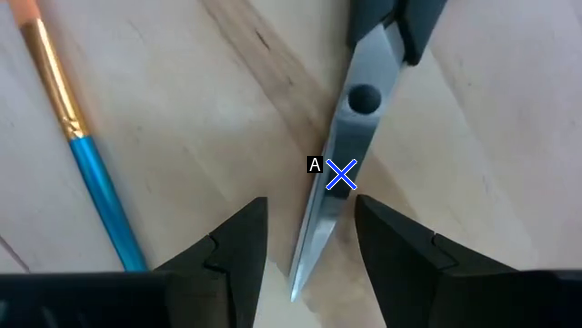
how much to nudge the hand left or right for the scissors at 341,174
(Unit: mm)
7 millimeters to the right
